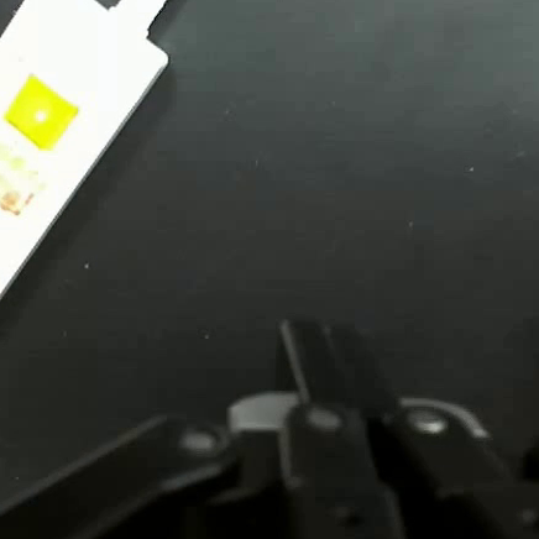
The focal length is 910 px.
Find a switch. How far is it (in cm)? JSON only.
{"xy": [42, 113], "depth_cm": 31.2}
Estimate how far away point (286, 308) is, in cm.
36.3
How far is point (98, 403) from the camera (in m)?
0.382
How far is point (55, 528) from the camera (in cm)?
10.2
